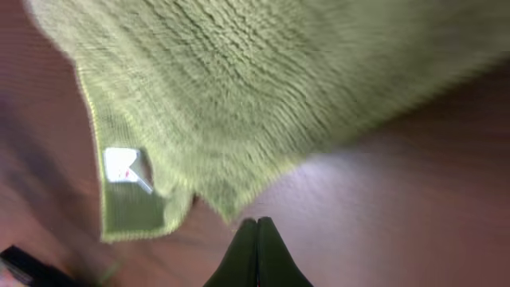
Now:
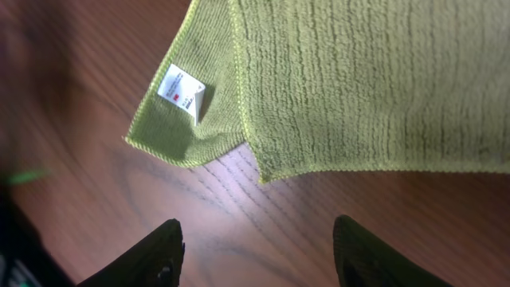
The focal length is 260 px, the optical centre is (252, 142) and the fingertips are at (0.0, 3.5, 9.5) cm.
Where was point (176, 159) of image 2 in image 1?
[159, 226]
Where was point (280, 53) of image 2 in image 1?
[151, 95]
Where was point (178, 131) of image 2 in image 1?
[148, 201]
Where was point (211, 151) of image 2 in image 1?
[178, 204]
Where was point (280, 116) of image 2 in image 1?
[189, 154]
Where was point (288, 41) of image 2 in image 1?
[149, 79]
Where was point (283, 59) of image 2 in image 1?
[156, 100]
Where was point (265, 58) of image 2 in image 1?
[146, 106]
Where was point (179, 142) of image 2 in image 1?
[154, 209]
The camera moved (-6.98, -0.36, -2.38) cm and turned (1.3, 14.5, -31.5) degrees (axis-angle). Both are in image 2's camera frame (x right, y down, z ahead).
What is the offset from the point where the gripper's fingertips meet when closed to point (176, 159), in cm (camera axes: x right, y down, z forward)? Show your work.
Same point in image 1: (159, 226)
Lens distortion: small
With the camera's turn undone = (159, 226) rotated by (-1.3, -14.5, 31.5) degrees = (38, 155)
Disparity in x = 38 - 176 = -138 px
Pixels from centre = 38 - 252 = -214 px
Depth = (focal length * move right - pixels from centre * move ahead) / disparity = (260 * (-6.98) - (-214) * (-2.38)) / (-138) = (-1814.8 - 509.32) / (-138) = -2324.12 / (-138) = 16.8 cm
Right of the camera = (x - centre x) * depth / focal length = (176 - 252) * 16.8 / 260 = -4.9 cm
Down from the camera = (y - centre y) * depth / focal length = (159 - 142) * 16.8 / 260 = 1.1 cm
Offset = (right, down, depth) - fingertips = (-4.9, 1.1, 16.8) - (0.0, 3.5, 9.5) = (-4.9, -2.4, 7.3) cm
If I closed now, would that point be between the fingertips? no
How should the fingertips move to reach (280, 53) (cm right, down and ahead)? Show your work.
Same point in image 1: (151, 95)
Lens distortion: small
With the camera's turn undone = (151, 95) rotated by (-1.3, -14.5, 31.5) degrees = (115, 25)
Disparity in x = 115 - 280 = -165 px
Pixels from centre = 115 - 252 = -137 px
Depth = (focal length * move right - pixels from centre * move ahead) / disparity = (260 * (-6.98) - (-137) * (-2.38)) / (-165) = (-1814.8 - 326.06) / (-165) = -2140.86 / (-165) = 13.0 cm
Right of the camera = (x - centre x) * depth / focal length = (280 - 252) * 13.0 / 260 = 1.4 cm
Down from the camera = (y - centre y) * depth / focal length = (53 - 142) * 13.0 / 260 = -4.5 cm
Offset = (right, down, depth) - fingertips = (1.4, -4.5, 13.0) - (0.0, 3.5, 9.5) = (1.4, -8.0, 3.5) cm
If I closed now, would that point be between the fingertips? no
